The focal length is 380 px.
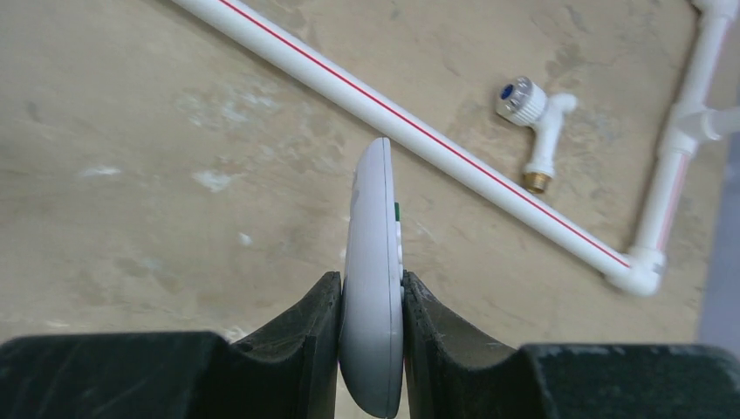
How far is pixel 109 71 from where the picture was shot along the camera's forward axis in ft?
0.819

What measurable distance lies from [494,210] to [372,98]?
6.13 inches

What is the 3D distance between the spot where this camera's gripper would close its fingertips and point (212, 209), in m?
0.168

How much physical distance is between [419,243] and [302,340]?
0.250 m

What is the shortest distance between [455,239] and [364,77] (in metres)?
0.160

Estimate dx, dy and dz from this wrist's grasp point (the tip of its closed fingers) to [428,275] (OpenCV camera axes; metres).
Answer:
(0.046, 0.026, 0.177)

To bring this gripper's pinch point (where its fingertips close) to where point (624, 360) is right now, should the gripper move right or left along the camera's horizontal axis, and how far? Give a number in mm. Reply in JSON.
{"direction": "right", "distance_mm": 24}

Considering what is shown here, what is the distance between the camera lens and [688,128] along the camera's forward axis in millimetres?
410

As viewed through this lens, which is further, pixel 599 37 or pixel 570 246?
pixel 599 37

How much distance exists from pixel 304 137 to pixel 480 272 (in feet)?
0.636

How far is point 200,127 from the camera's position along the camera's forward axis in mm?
268

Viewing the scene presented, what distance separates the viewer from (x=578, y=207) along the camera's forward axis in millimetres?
390

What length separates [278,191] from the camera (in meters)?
0.285

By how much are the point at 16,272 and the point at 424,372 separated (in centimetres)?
27.2

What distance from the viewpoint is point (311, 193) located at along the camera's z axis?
293mm

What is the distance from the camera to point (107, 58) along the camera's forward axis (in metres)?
0.249

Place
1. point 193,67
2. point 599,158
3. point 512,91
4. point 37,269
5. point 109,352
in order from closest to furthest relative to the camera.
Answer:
1. point 109,352
2. point 37,269
3. point 193,67
4. point 512,91
5. point 599,158

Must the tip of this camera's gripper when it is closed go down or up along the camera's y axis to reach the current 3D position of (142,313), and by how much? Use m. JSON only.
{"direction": "down", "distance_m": 0.040}

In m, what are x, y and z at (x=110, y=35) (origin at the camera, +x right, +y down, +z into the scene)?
(-0.178, -0.120, 0.250)

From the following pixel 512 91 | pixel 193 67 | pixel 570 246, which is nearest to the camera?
pixel 193 67

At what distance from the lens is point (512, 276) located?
1.169 ft

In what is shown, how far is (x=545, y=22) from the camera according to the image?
15.30 inches

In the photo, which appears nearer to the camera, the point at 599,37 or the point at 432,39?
the point at 432,39

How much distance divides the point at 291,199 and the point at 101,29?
167 millimetres

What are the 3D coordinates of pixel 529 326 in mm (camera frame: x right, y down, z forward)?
(146, 107, 361)

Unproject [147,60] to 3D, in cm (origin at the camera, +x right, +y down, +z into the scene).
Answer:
(-15.8, -10.6, 25.8)
